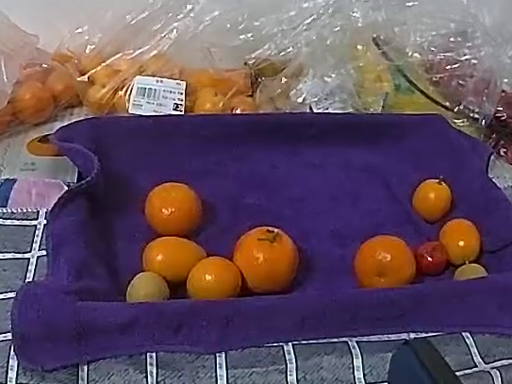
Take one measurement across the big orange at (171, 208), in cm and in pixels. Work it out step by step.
Actual size ≈ 4.1 cm
Edges: (144, 208), (202, 208)
Apparent size = 202 - 144 = 58 px
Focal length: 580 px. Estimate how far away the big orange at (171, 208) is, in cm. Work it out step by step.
Distance = focal length * actual size / apparent size = 580 * 4.1 / 58 = 41.0 cm
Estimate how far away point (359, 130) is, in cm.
50.6
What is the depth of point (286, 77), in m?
0.539
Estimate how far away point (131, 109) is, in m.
0.546
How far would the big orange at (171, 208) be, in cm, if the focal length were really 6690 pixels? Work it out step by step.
Distance = focal length * actual size / apparent size = 6690 * 4.1 / 58 = 472.9 cm
